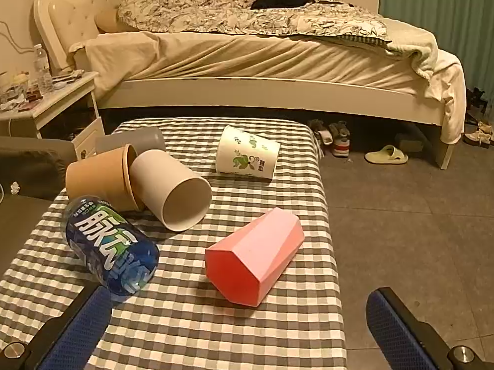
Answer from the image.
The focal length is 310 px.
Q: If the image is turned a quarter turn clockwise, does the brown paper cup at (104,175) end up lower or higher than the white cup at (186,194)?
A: higher
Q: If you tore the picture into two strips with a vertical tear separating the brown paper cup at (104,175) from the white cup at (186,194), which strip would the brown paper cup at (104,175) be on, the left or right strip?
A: left
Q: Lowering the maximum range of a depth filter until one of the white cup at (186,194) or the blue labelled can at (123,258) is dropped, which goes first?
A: the white cup
